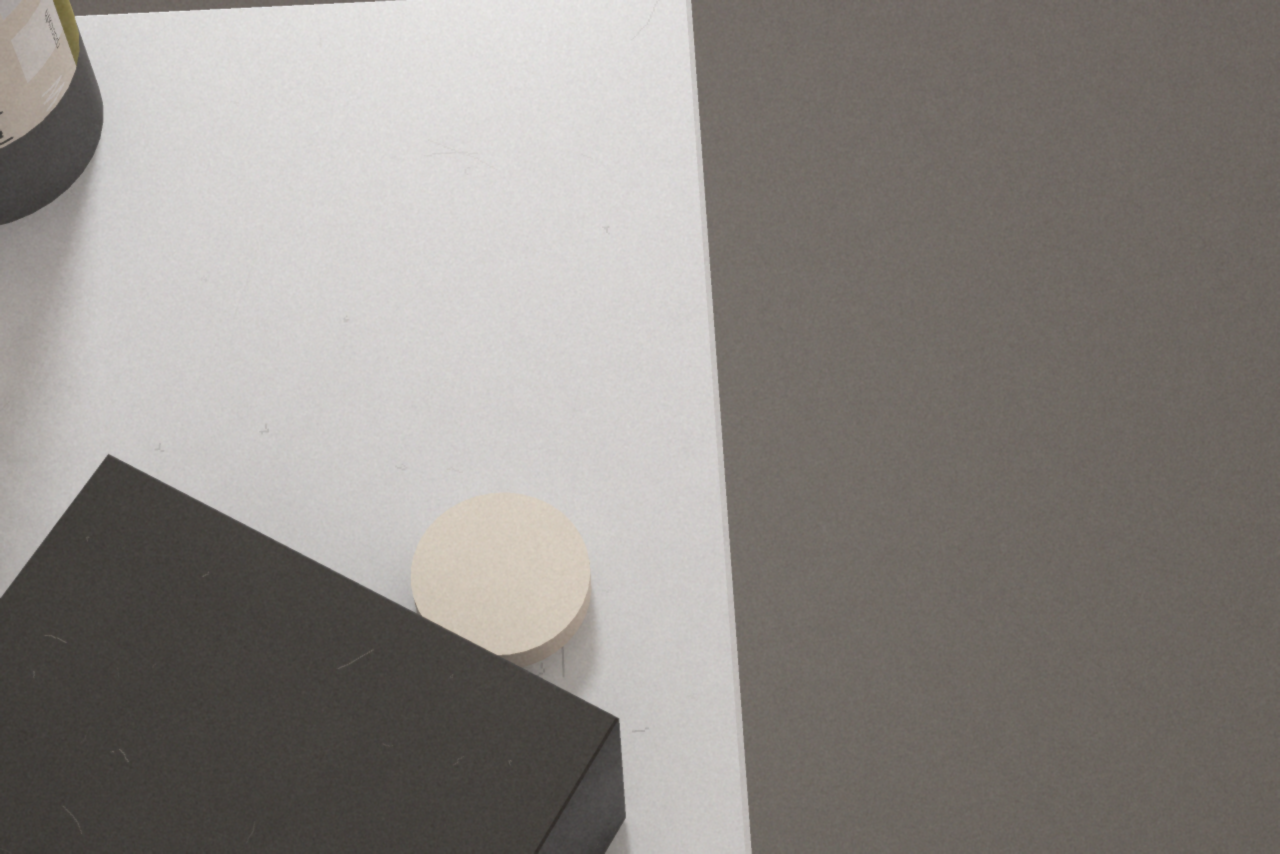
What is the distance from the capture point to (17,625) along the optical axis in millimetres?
692

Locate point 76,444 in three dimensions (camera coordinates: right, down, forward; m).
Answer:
(-0.184, 0.006, 0.812)

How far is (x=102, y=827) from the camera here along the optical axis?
0.663m

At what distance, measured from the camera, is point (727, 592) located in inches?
30.78

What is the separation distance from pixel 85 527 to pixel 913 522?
3.508ft

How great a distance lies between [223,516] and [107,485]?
36mm

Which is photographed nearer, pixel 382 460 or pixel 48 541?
pixel 48 541

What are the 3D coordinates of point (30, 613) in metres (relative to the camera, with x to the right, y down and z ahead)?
(-0.171, 0.052, 0.694)

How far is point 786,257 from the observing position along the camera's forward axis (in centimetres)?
182.4

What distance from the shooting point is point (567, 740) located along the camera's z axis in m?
0.673

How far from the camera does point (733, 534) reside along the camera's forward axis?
1.715 metres

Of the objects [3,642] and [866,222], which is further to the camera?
[866,222]

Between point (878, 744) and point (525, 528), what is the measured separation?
35.34 inches

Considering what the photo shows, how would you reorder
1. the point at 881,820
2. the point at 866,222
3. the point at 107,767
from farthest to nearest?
the point at 866,222 > the point at 881,820 > the point at 107,767

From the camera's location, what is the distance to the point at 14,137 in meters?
0.820

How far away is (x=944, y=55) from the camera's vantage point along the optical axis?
1910 millimetres

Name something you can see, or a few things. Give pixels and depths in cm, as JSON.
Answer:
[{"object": "cap", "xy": [504, 575], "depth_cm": 77.3}]
